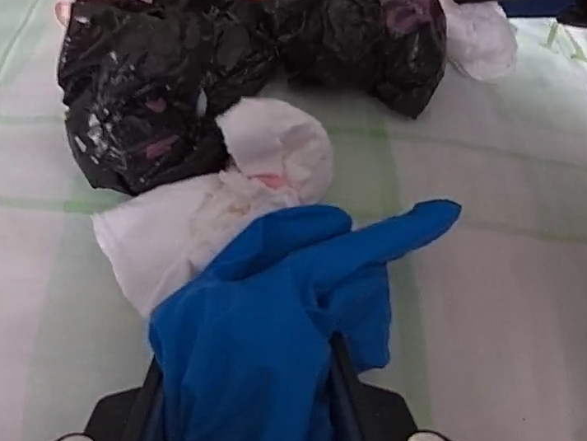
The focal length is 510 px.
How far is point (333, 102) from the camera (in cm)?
21.5
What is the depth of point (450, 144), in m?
0.210
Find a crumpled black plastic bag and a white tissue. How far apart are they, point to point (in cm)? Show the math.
Crumpled black plastic bag: pixel (140, 96), depth ≈ 15.1 cm
White tissue: pixel (247, 178), depth ≈ 15.0 cm
Gap across the image ≈ 4.2 cm
Depth gap = 15.1 − 15.0 = 0.1 cm
Straight-line distance = √(gap across the image² + depth gap²) = √(4.2² + 0.1²) = 4.2 cm
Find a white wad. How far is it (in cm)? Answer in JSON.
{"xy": [481, 46], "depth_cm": 21.4}
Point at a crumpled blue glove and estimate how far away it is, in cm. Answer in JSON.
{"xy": [247, 408], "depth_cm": 9.7}
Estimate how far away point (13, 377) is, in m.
0.136
